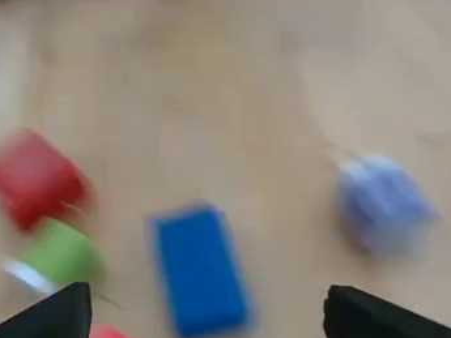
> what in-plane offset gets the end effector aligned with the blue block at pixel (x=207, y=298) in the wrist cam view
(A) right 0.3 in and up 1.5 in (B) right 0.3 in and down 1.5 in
B
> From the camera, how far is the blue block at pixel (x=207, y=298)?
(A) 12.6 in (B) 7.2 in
B
